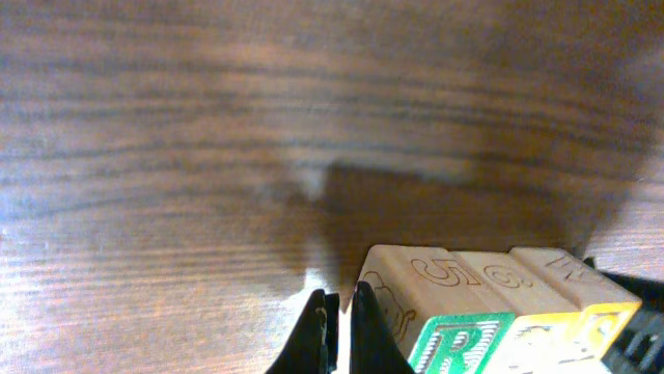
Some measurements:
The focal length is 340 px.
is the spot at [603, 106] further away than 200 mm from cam Nope.
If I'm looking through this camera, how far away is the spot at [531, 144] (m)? 0.110
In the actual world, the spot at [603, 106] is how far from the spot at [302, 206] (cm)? 10.8
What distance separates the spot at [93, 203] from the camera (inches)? 2.9
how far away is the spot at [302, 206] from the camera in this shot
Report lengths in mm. 91
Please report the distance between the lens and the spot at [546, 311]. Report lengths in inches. 3.8
